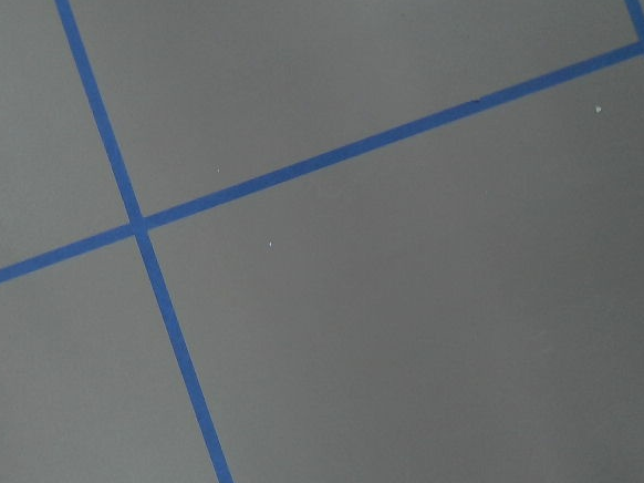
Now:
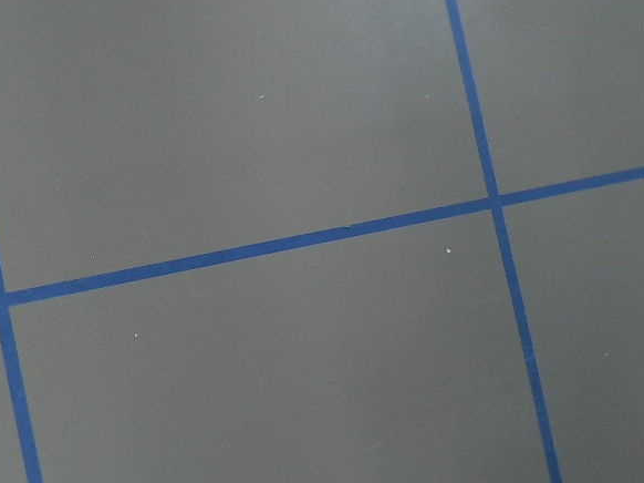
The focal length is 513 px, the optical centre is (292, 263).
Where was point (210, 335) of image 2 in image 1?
[345, 235]
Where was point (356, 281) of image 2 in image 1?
[495, 158]
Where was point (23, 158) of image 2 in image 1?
[138, 83]
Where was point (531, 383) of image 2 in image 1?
out of view
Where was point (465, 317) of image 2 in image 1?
[627, 181]
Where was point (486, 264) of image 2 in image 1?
out of view
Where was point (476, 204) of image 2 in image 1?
[625, 51]
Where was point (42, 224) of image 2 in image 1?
[166, 145]
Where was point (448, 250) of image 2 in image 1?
[598, 109]
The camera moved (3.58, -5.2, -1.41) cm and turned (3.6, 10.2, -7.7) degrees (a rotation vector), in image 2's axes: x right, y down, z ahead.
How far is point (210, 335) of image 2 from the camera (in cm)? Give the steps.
Same point in image 1: (345, 235)
Lens distortion: small
Corrected for the turn = (345, 235) rotated by (-3.6, -10.2, 7.7) degrees = (255, 268)
Disparity in y = 268 - 335 = -67 px
Pixels from centre = 268 - 263 = 5 px
Depth = (focal length · move down - pixels from centre · move ahead) / disparity = (513 · (-5.2) - 5 · (-1.41)) / (-67) = (-2667.6 - (-7.05)) / (-67) = -2660.55 / (-67) = 39.7 cm
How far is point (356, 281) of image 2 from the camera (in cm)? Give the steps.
Same point in image 1: (495, 158)
Lens distortion: small
Corrected for the turn = (495, 158) rotated by (-3.6, -10.2, 7.7) degrees = (403, 216)
Disparity in y = 216 - 281 = -65 px
Pixels from centre = 216 - 263 = -47 px
Depth = (focal length · move down - pixels from centre · move ahead) / disparity = (513 · (-5.2) - (-47) · (-1.41)) / (-65) = (-2667.6 - 66.27) / (-65) = -2733.87 / (-65) = 42.1 cm
